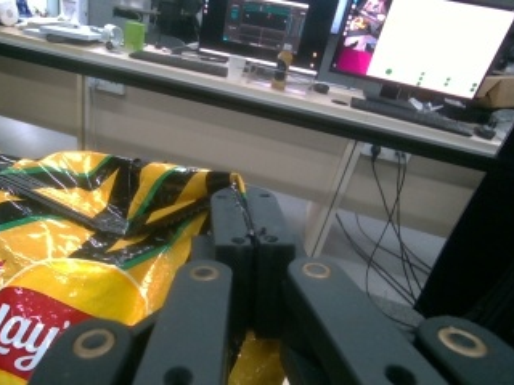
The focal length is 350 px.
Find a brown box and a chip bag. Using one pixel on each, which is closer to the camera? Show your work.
Brown box: at (505, 92), depth ≈ 140.0 cm
Chip bag: at (60, 231), depth ≈ 15.2 cm
Comparison: 15.2 < 140.0
Closer: chip bag
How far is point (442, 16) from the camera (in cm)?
136.6
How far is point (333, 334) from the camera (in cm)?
5.5
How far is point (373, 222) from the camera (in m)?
2.042
